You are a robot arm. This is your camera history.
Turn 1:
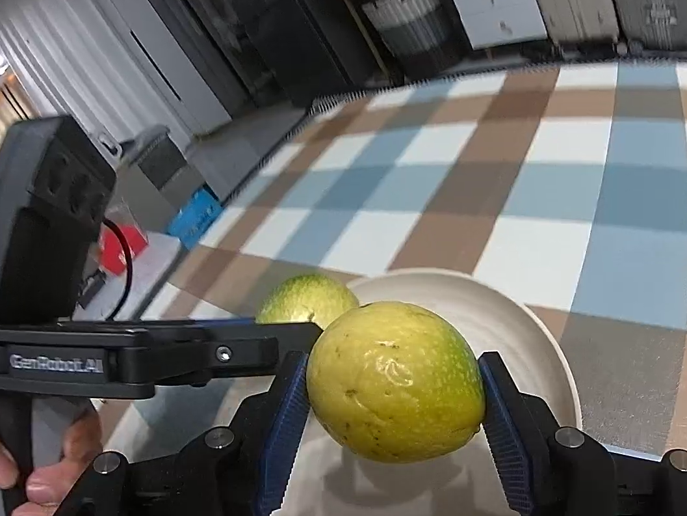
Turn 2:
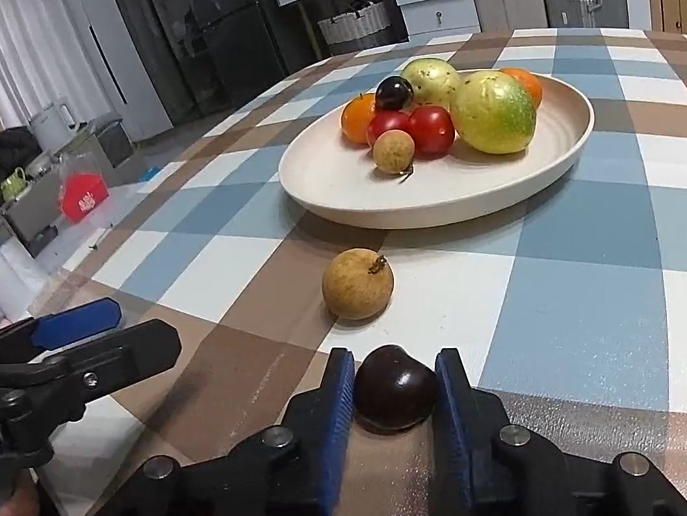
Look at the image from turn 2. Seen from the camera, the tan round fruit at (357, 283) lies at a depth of 15 cm.
